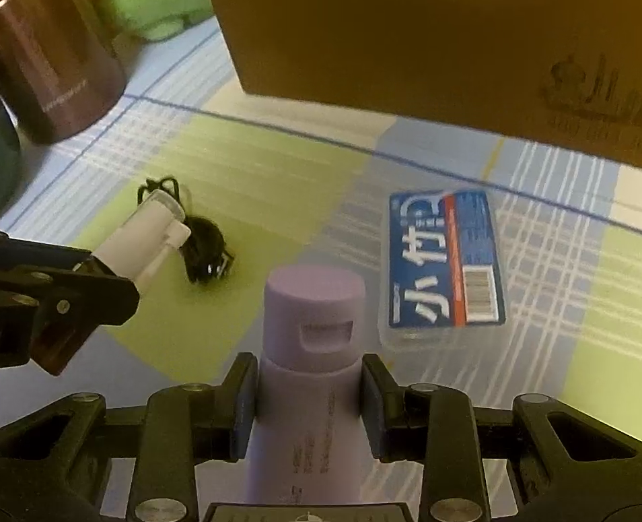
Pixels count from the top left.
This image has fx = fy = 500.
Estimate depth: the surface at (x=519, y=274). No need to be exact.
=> 0.24 meters
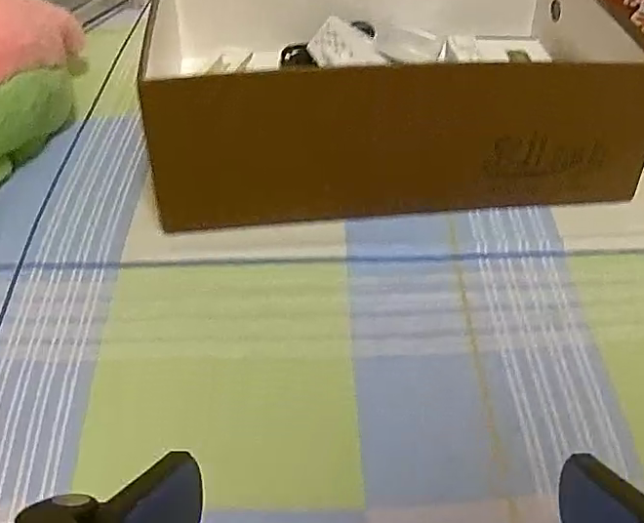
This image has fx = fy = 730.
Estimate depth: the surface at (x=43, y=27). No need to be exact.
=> 0.50 meters
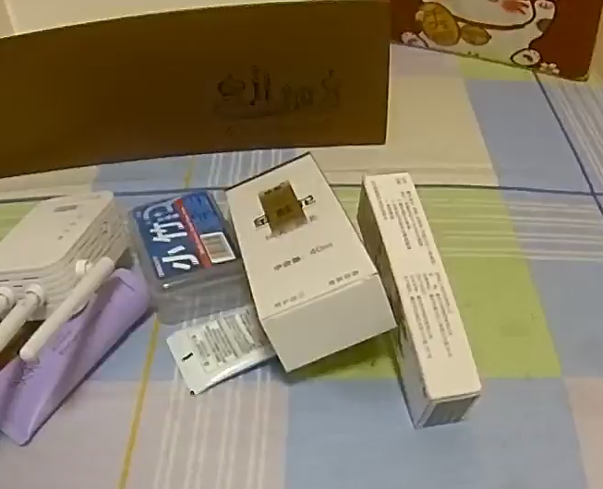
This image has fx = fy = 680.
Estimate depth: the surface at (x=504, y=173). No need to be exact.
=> 0.50 meters
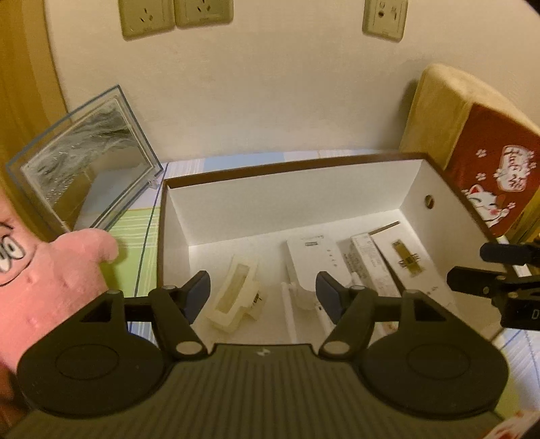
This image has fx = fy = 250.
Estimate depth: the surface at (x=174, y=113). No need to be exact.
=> 0.38 meters
